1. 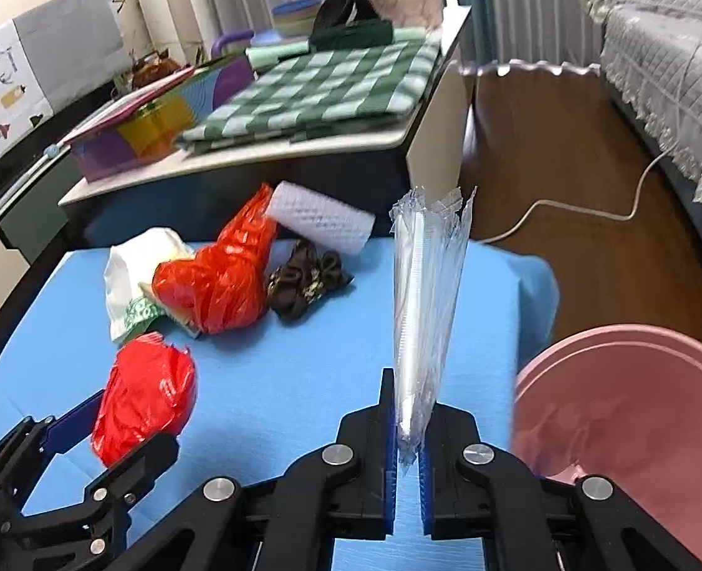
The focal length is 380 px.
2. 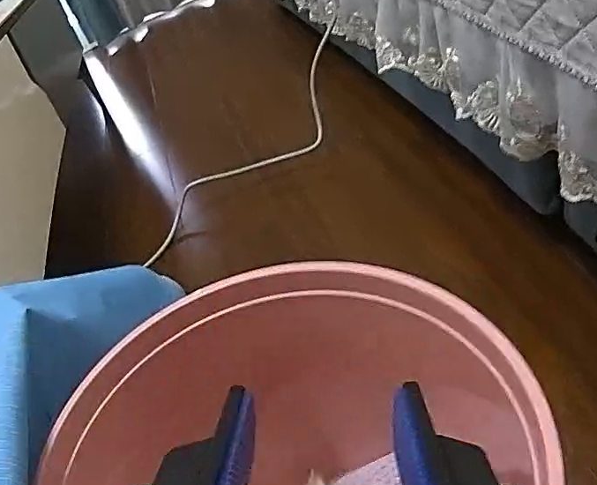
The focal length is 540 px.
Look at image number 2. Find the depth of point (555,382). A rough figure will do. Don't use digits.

Four hundred seventy-six millimetres

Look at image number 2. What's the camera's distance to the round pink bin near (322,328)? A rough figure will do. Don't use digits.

Three hundred five millimetres

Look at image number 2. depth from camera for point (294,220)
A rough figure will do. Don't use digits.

Seven hundred seventy-five millimetres

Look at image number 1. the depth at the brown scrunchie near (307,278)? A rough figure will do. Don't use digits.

Three hundred four millimetres

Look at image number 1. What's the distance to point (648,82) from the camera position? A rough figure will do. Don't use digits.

Six hundred ninety-seven millimetres

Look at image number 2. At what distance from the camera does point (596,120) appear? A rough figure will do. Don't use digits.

Three hundred seventy-three millimetres

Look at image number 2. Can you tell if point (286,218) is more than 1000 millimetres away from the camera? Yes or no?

No

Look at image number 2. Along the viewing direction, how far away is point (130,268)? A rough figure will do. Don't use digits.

Four hundred forty-four millimetres

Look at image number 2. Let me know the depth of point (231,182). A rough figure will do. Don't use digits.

Eight hundred ninety-nine millimetres

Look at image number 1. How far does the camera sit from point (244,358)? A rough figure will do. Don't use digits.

Three hundred two millimetres

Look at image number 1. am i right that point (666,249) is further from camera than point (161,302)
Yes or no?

Yes

